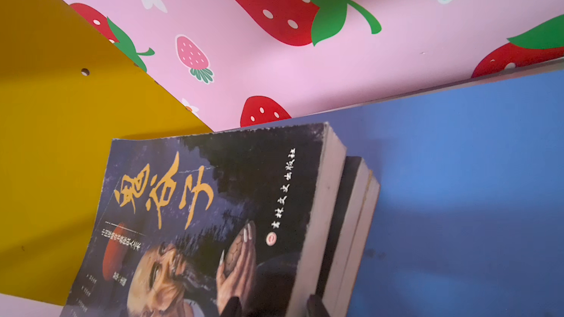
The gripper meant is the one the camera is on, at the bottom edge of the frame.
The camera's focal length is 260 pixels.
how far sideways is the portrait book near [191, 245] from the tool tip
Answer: left: 40 mm
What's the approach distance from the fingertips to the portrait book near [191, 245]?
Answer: 36 mm
